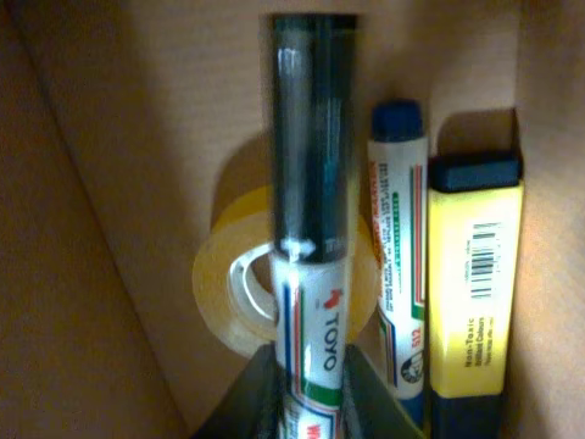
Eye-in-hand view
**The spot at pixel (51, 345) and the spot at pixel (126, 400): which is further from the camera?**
the spot at pixel (126, 400)

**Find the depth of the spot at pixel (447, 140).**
11.3 centimeters

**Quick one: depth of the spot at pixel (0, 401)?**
8.8 centimeters

